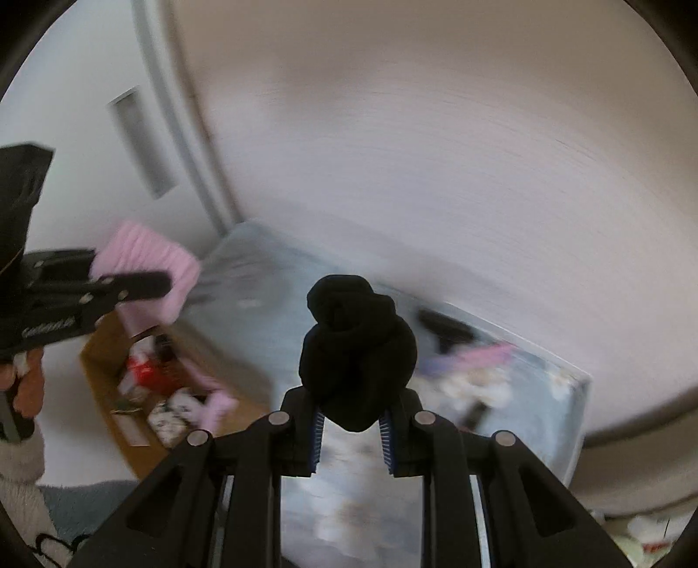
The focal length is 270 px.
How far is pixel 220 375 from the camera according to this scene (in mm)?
366

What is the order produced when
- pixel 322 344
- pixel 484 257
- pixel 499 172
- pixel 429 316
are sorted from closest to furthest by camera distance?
1. pixel 322 344
2. pixel 499 172
3. pixel 484 257
4. pixel 429 316

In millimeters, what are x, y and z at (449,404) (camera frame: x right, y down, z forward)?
(134, 147, 323)

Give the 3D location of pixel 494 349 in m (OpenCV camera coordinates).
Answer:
(0.212, 0.080, 0.347)

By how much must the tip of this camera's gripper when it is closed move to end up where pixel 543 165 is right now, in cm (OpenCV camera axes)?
(16.4, -14.7, 3.5)

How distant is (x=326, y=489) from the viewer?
27.4cm

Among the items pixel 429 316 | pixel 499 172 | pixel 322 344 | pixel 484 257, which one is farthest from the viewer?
pixel 429 316

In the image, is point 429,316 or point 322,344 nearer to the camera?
point 322,344

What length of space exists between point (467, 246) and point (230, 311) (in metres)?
0.386

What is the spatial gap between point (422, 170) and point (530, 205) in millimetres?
119

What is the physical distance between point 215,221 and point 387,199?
0.325 meters

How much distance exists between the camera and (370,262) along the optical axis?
0.426 meters

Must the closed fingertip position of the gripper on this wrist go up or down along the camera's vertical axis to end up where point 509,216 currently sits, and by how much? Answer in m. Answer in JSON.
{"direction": "up", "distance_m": 0.115}

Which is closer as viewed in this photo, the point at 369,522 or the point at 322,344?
the point at 322,344

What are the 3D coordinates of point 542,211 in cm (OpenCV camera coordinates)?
(17.9, -7.8, 19.3)

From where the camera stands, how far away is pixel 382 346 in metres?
0.094

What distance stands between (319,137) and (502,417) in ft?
1.428

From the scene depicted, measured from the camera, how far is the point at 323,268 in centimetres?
47.8

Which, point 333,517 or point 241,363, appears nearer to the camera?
point 333,517

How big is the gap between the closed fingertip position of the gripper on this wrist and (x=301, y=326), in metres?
0.296

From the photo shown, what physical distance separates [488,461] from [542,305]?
0.278 metres

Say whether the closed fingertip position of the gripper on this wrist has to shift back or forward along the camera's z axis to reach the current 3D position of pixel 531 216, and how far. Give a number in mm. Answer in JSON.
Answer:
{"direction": "forward", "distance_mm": 77}

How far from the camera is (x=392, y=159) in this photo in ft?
0.876

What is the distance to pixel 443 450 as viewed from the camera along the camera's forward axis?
0.065 meters

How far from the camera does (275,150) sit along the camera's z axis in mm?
346

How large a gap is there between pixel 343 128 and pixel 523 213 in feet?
0.702

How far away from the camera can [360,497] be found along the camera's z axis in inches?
10.46
